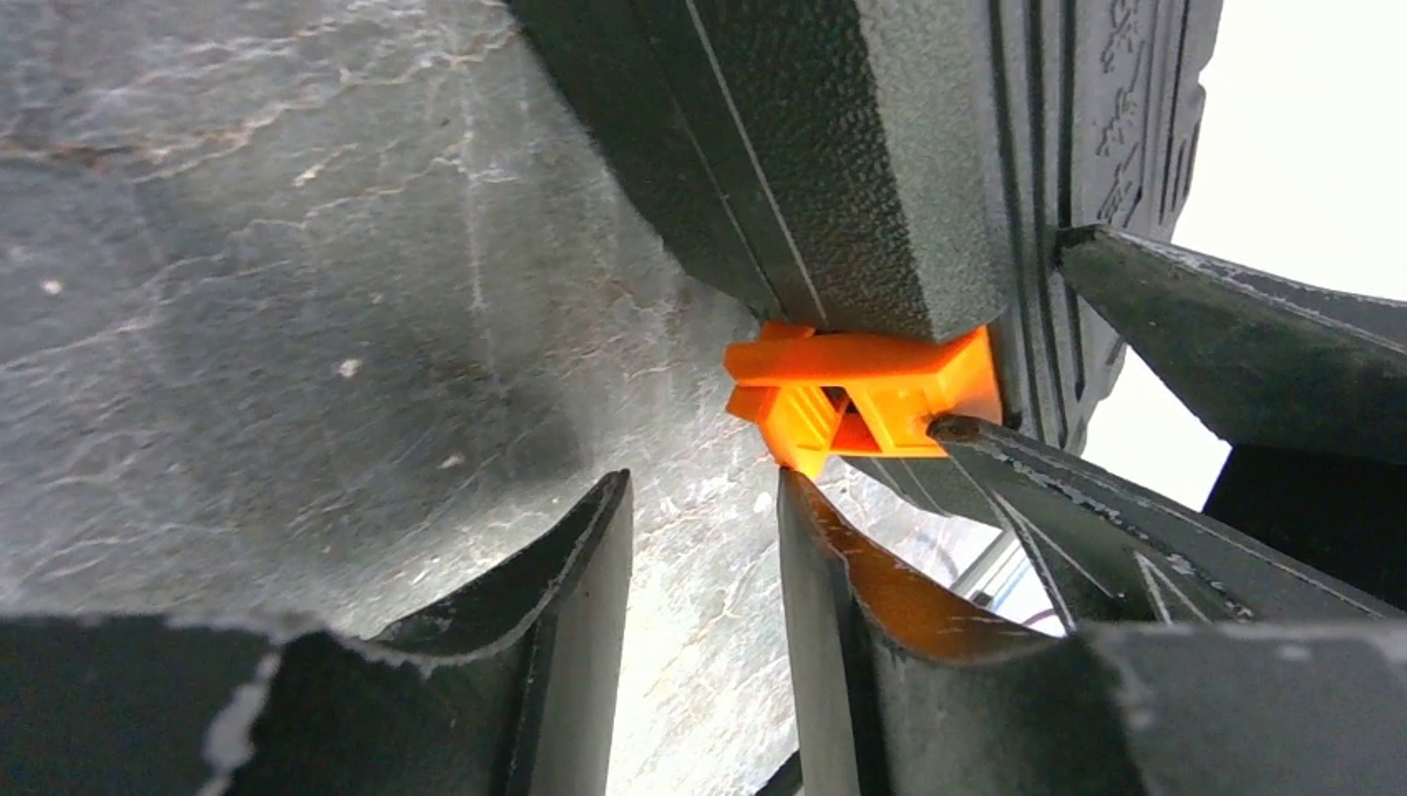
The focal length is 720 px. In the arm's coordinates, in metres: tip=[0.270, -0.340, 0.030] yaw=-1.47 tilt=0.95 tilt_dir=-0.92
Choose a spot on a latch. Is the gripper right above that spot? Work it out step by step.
Latch: at (863, 398)
Going straight down, the gripper lands at: (632, 456)
Gap right in the image ≈ 0.010 m
Gap up in the image ≈ 0.026 m
Image right, in the arm's axes = (cos(yaw), sin(yaw)) = (cos(-1.47), sin(-1.47)) = (0.101, -0.995)
Image up, in the arm's axes = (-sin(yaw), cos(yaw)) = (0.995, 0.101)
Move = gap right × image right + gap up × image up = 0.010 × (0.101, -0.995) + 0.026 × (0.995, 0.101) = (0.027, -0.007) m
New position = tip + move = (0.270, -0.340) + (0.027, -0.007) = (0.297, -0.347) m
Length of the move = √(0.027² + (-0.007)²) = 0.028 m
Lined up (within 0.02 m)? 0.028 ≥ 0.02, so no
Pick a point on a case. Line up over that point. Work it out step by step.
Case: at (863, 150)
Going straight down, the gripper lands at: (632, 456)
Gap right in the image ≈ -0.014 m (measured parallel to the ground, though from here the point appears right of the landing spot)
Gap up in the image ≈ 0.071 m
Image right, in the arm's axes = (cos(yaw), sin(yaw)) = (cos(-1.47), sin(-1.47)) = (0.101, -0.995)
Image up, in the arm's axes = (-sin(yaw), cos(yaw)) = (0.995, 0.101)
Move = gap right × image right + gap up × image up = -0.014 × (0.101, -0.995) + 0.071 × (0.995, 0.101) = (0.069, 0.021) m
New position = tip + move = (0.270, -0.340) + (0.069, 0.021) = (0.339, -0.319) m
Length of the move = √(0.069² + 0.021²) = 0.072 m
Lined up before the move (within 0.02 m)? 0.072 ≥ 0.02, so no
